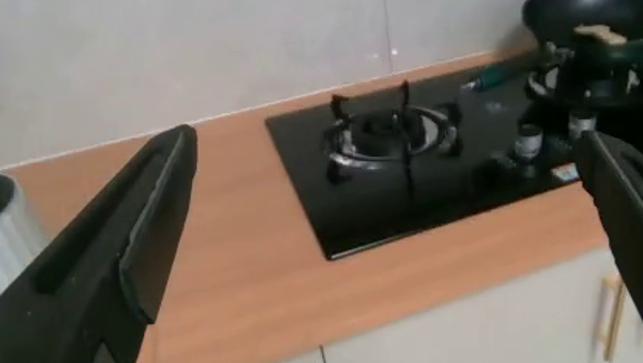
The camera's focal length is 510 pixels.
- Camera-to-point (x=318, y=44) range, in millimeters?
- approximately 949 mm
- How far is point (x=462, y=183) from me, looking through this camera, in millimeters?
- approximately 641 mm
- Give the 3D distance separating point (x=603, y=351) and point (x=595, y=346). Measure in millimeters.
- approximately 29 mm
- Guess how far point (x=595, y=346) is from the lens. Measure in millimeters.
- approximately 655 mm
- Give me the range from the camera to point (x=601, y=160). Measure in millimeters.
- approximately 110 mm
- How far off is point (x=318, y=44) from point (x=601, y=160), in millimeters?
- approximately 879 mm
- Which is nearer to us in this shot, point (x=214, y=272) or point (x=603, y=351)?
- point (x=214, y=272)
